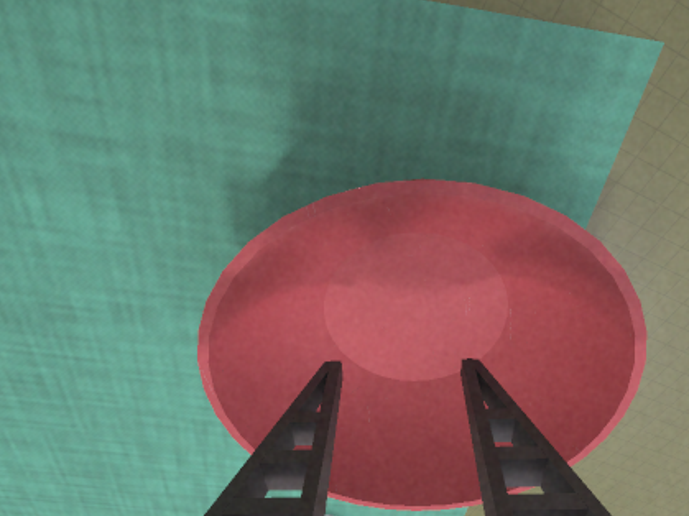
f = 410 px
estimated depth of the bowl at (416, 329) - 15.2 centimetres
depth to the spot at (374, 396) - 16.4 centimetres
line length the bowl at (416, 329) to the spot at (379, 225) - 4.8 centimetres
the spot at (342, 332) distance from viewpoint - 15.6 centimetres
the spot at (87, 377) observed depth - 19.0 centimetres
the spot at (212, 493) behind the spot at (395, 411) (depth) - 6.3 centimetres
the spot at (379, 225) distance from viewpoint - 12.7 centimetres
